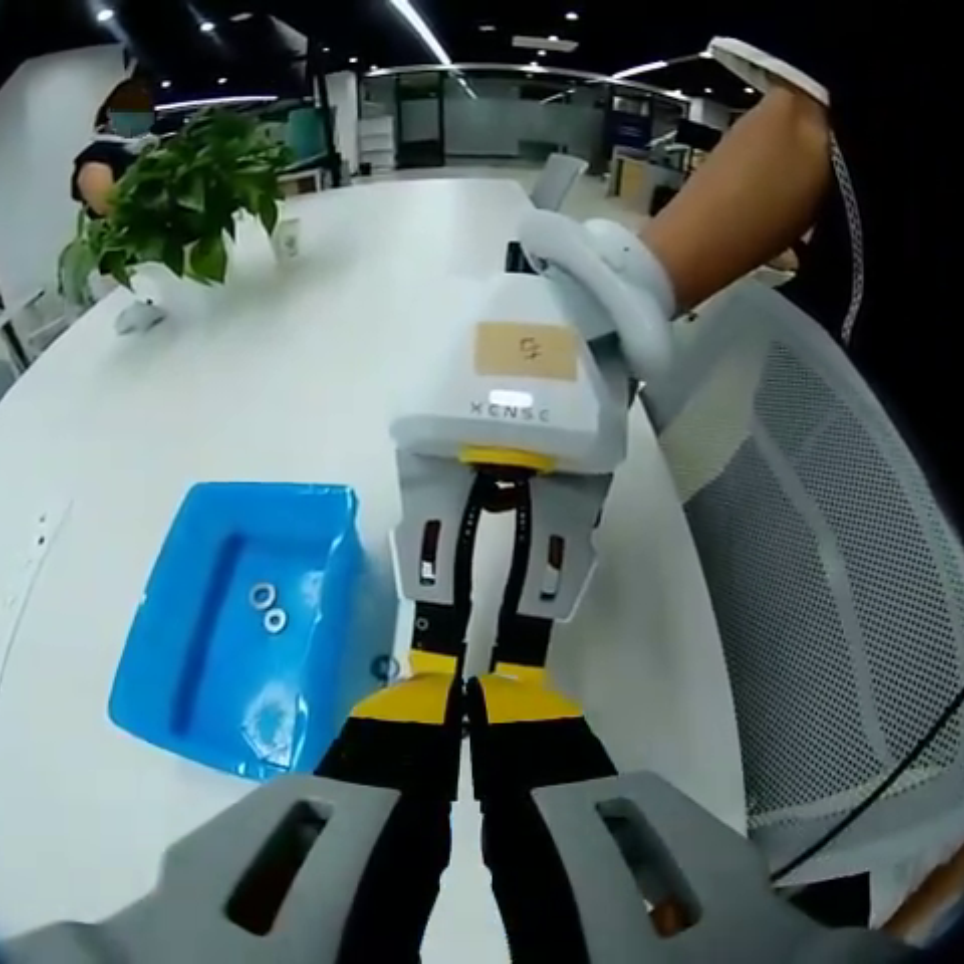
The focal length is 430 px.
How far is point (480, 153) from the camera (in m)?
5.019
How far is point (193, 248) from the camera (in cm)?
43.4
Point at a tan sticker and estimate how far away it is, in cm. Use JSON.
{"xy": [519, 350], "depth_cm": 9.9}
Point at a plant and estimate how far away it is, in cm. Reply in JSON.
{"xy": [179, 199], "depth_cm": 35.1}
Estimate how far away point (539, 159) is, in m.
5.002
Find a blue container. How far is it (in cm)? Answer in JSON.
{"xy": [246, 701], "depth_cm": 20.0}
